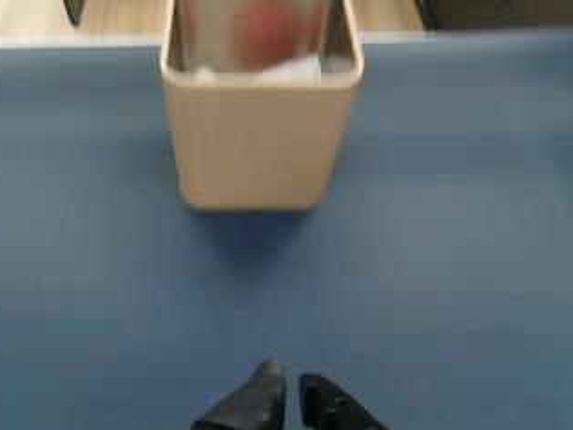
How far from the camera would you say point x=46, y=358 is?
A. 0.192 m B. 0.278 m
B. 0.278 m

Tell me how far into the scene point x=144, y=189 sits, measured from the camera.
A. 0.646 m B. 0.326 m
B. 0.326 m

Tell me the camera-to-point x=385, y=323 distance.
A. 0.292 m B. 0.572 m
A. 0.292 m

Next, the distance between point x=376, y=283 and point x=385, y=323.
0.017 m

